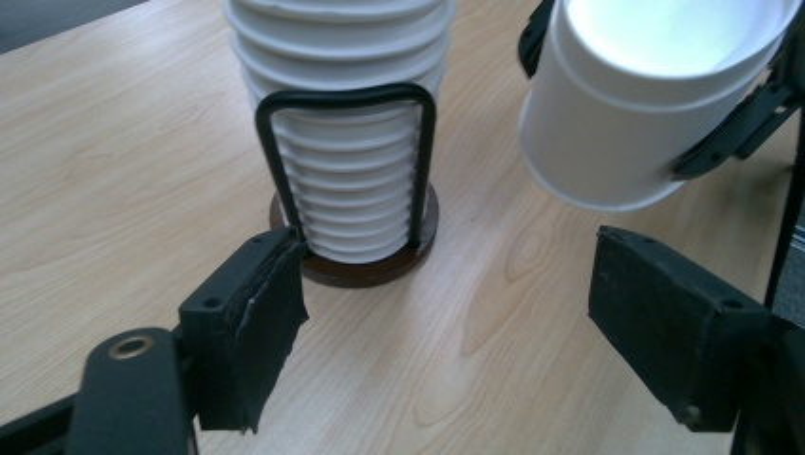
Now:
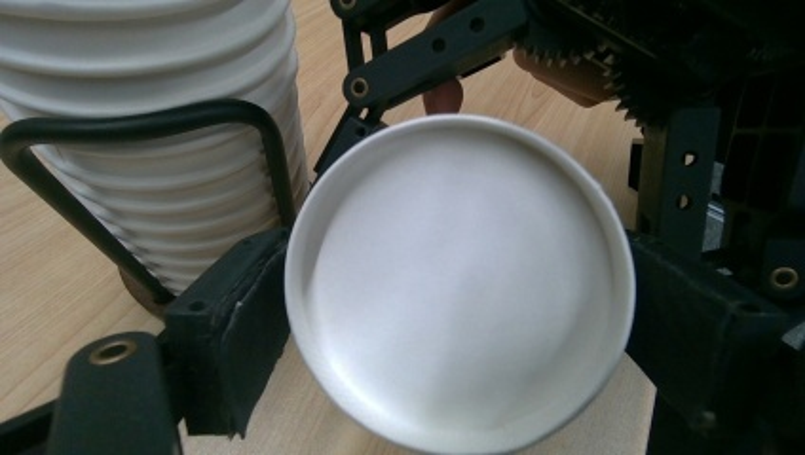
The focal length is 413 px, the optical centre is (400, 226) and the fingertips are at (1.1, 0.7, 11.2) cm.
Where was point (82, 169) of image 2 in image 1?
[291, 132]
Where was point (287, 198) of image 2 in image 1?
[425, 169]
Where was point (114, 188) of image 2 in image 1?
[309, 148]
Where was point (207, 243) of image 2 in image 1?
[357, 202]
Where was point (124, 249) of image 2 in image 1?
[294, 205]
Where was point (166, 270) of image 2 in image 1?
[317, 225]
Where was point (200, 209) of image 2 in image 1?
[361, 171]
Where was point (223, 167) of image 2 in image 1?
[387, 138]
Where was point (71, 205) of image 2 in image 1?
[275, 162]
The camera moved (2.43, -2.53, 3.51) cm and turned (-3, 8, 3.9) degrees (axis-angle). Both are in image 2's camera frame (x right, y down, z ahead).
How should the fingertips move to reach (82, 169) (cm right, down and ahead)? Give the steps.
Match in image 1: (291, 132)
Lens distortion: small
Corrected for the turn = (291, 132) rotated by (3, -8, -3.9) degrees = (217, 114)
Shift in x = 217 - 82 = 135 px
Pixels from centre = 217 - 400 = -183 px
Depth = (focal length * move right - pixels from centre * move ahead) / shift = (413 * 2.43 - (-183) * 3.51) / 135 = (1003.59 - (-642.33)) / 135 = 1645.92 / 135 = 12.2 cm
Right of the camera ~ -9.6 cm
Down from the camera ~ -1.7 cm
From the fingertips = (right, down, depth) - fingertips = (-9.6, -1.7, 12.2) - (1.1, 0.7, 11.2) = (-10.7, -2.4, 1.0) cm
Is that point where the fingertips would close? no
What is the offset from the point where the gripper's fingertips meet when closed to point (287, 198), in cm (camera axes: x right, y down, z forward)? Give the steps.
Match in image 1: (425, 169)
Lens distortion: small
Corrected for the turn = (425, 169) rotated by (3, -8, -3.9) degrees = (363, 147)
Shift in x = 363 - 287 = 76 px
Pixels from centre = 363 - 400 = -37 px
Depth = (focal length * move right - pixels from centre * move ahead) / shift = (413 * 2.43 - (-37) * 3.51) / 76 = (1003.59 - (-129.87)) / 76 = 1133.46 / 76 = 14.9 cm
Right of the camera = (x - centre x) * depth / focal length = (287 - 400) * 14.9 / 413 = -4.1 cm
Down from the camera = (y - centre y) * depth / focal length = (198 - 226) * 14.9 / 413 = -1.0 cm
From the fingertips = (right, down, depth) - fingertips = (-4.1, -1.0, 14.9) - (1.1, 0.7, 11.2) = (-5.2, -1.7, 3.7) cm
Is that point where the fingertips would close? no
